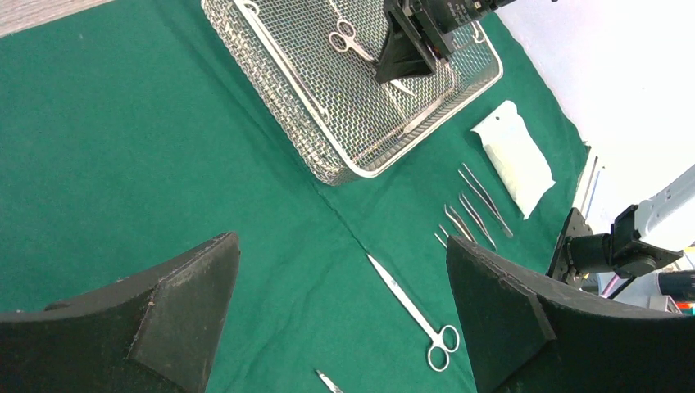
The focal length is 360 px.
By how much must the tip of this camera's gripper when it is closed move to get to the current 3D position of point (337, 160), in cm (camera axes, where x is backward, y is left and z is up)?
(-17.0, 0.6, 5.3)

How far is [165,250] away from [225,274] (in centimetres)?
17.8

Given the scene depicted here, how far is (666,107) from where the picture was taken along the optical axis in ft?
2.177

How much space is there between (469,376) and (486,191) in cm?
25.5

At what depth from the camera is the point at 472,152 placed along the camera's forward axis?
1.745ft

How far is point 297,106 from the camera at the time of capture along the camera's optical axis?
318 mm

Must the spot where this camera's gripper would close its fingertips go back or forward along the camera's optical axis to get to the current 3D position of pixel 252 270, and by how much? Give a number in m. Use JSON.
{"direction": "forward", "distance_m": 0.165}

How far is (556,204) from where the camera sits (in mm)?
628

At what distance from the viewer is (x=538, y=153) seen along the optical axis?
545mm

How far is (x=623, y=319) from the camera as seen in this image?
0.181 feet

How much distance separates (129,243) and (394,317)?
26.3 cm

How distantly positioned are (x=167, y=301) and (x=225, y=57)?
0.318 metres

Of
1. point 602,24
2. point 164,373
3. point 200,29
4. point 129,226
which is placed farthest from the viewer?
point 602,24

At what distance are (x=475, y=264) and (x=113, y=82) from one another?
317mm

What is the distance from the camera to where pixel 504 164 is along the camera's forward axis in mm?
539

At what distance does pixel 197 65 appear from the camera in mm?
333

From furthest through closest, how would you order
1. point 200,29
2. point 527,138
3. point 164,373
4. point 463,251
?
point 527,138 → point 200,29 → point 463,251 → point 164,373

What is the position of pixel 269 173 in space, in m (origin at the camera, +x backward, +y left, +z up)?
(-0.345, 0.076, 0.025)

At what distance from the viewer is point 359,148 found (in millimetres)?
413

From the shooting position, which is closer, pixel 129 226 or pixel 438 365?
pixel 129 226

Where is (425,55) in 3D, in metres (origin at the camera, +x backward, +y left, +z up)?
(-0.382, -0.085, 0.156)

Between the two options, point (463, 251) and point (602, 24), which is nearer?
point (463, 251)

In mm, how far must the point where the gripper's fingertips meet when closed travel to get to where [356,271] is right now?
230

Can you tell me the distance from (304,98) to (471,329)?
239 mm

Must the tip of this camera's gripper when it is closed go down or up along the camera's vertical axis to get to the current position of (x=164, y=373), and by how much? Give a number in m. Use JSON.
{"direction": "down", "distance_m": 0.027}

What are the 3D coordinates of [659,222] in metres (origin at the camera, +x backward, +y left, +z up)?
(-0.450, -0.401, -0.030)

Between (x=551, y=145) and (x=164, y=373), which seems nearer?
(x=164, y=373)
